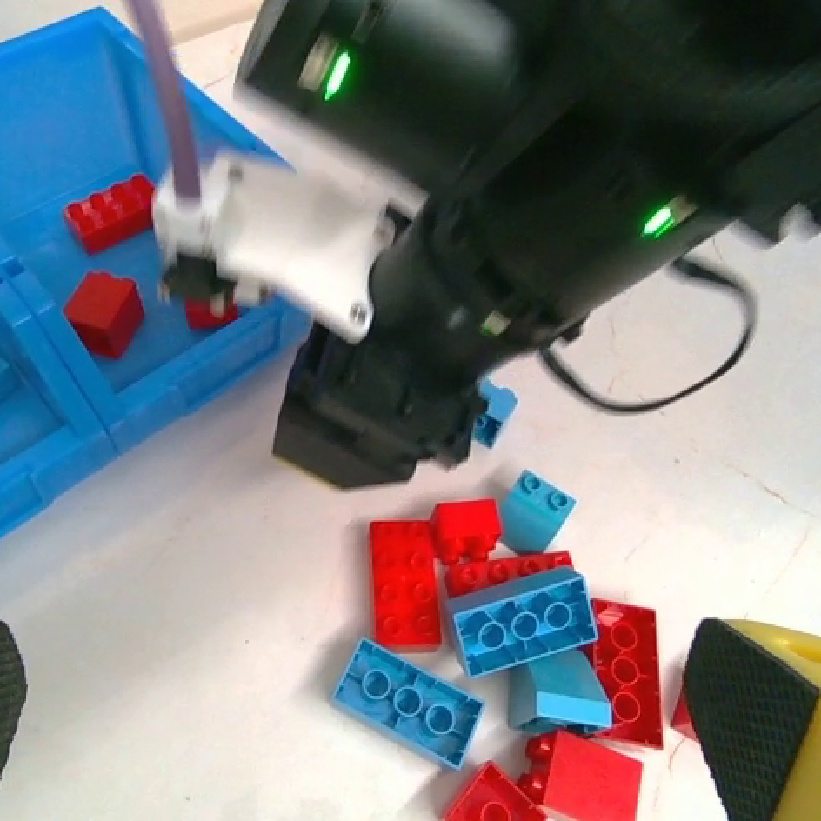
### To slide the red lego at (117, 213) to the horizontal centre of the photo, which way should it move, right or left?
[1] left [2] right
2

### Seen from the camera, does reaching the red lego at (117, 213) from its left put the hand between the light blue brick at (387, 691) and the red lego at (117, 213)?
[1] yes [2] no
2

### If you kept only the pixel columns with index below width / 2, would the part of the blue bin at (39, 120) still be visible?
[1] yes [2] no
1

